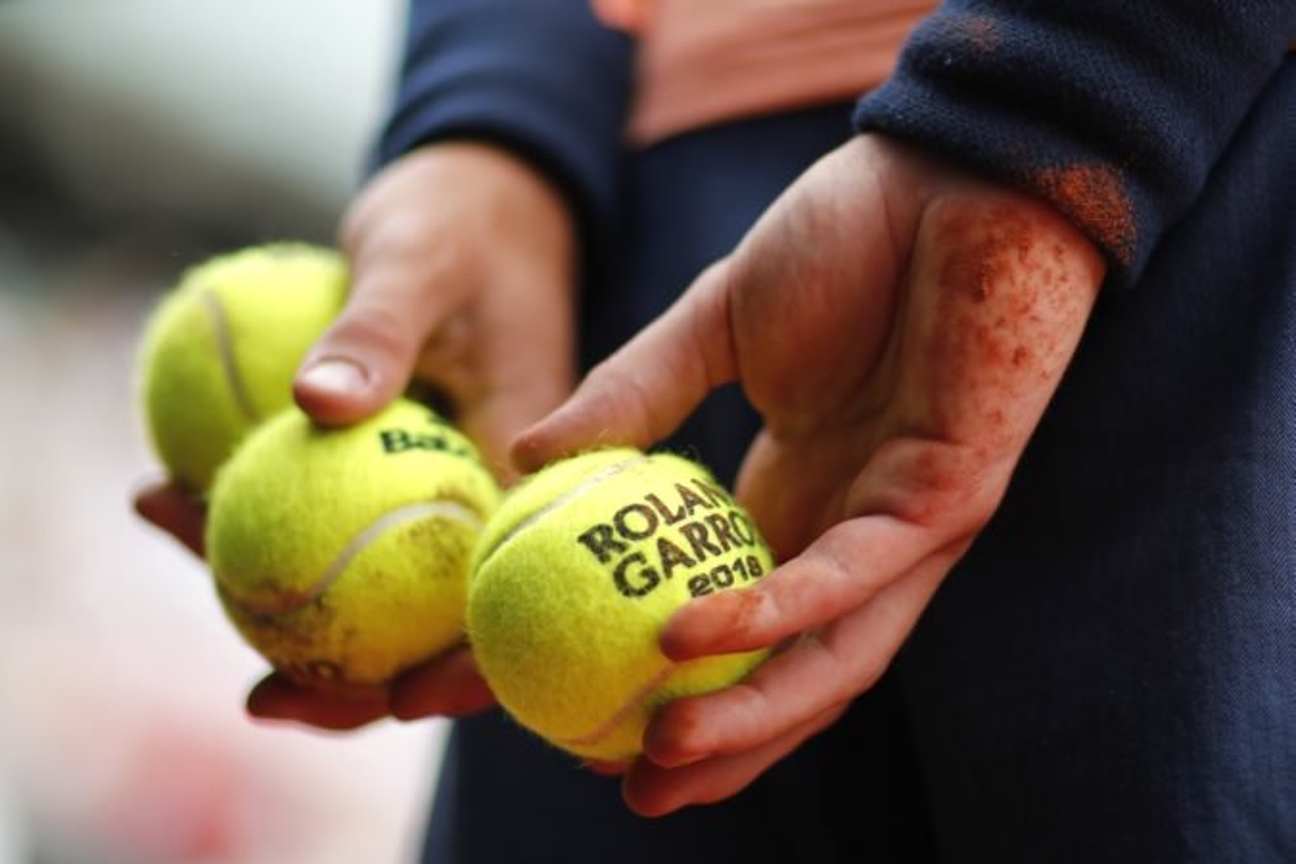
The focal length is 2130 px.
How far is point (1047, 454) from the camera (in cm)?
46.2
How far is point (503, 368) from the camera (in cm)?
58.1
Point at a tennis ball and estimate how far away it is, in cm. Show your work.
Position in the image: (606, 594)
Edge pixels: (526, 725), (687, 460)
Size in pixels = √((687 − 526)² + (725 − 460)²) = 310 px
Actual size ≈ 6.6 cm
Depth = focal length × actual size / size in pixels = 2130 × 6.6 / 310 = 45.3 cm
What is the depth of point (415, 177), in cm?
60.3
